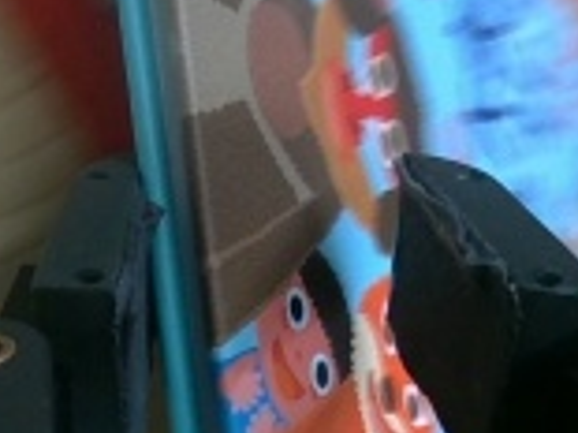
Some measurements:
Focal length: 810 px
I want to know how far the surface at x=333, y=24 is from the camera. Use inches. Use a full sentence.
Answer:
From the viewpoint of this photo, the surface at x=333, y=24 is 6.2 inches away.
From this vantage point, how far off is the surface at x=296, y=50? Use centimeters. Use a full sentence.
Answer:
From the viewpoint of this photo, the surface at x=296, y=50 is 13.9 centimeters away.
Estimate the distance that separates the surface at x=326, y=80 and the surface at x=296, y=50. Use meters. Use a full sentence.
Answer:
The surface at x=326, y=80 and the surface at x=296, y=50 sit about 0.013 meters from each other.
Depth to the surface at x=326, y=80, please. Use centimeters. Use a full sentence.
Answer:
The camera sees the surface at x=326, y=80 at a depth of 15.0 centimeters.
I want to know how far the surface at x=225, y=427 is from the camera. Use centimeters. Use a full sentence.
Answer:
The surface at x=225, y=427 sits 9.8 centimeters from the camera.
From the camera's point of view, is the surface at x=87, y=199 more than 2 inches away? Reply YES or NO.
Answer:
YES
